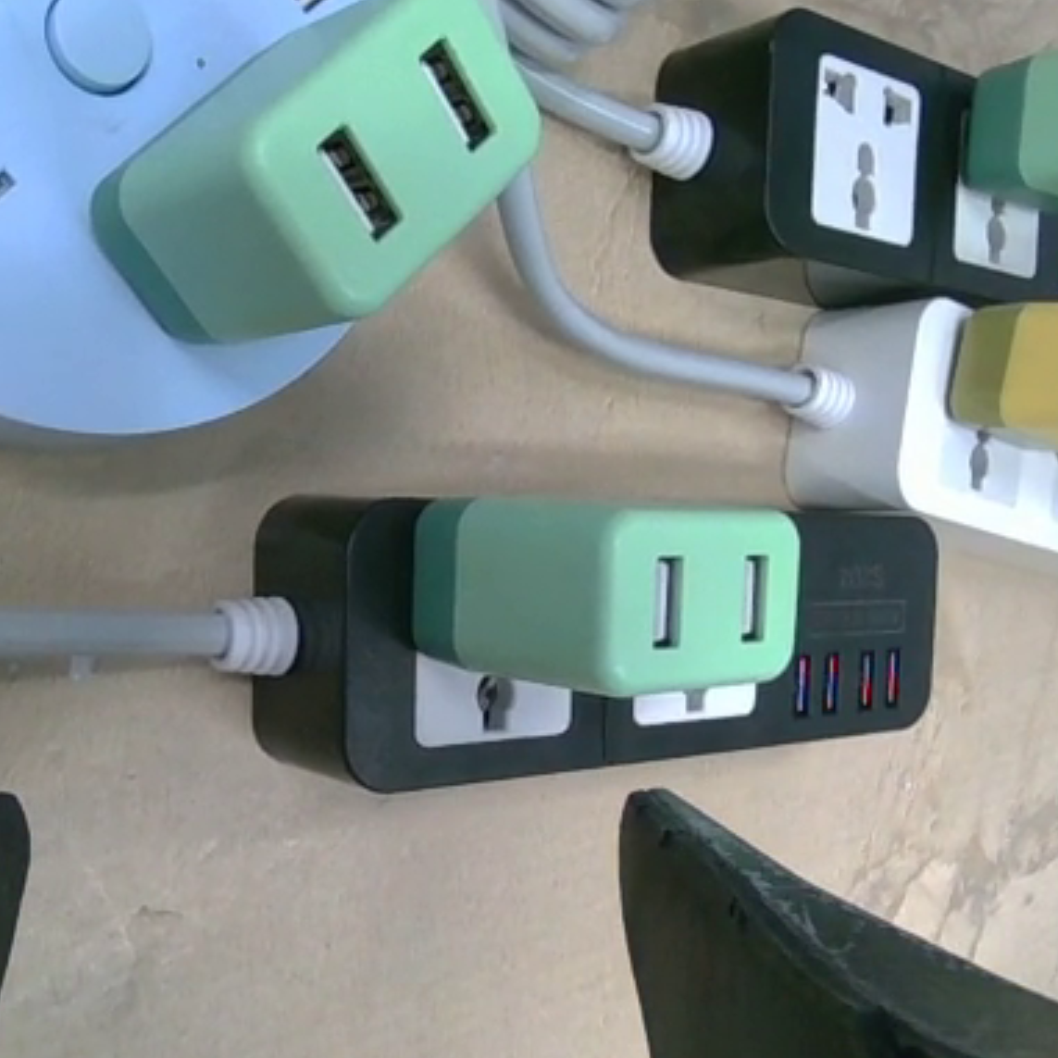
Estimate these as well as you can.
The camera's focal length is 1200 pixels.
[request] To tow the black power strip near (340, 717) closer to the centre of the photo, which side of it should the rope be tied to, right or left?
[reply] right
[request] If the photo were flipped horizontally, which side would the black power strip be on, right or left?
[reply] right
